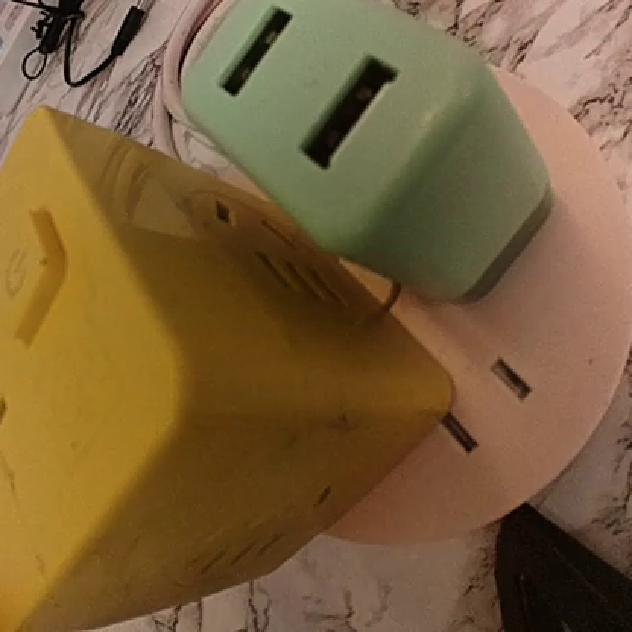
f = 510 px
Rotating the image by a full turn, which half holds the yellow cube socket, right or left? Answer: left
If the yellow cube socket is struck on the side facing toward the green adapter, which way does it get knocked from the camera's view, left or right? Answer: left
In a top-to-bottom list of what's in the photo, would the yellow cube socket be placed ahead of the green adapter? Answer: no
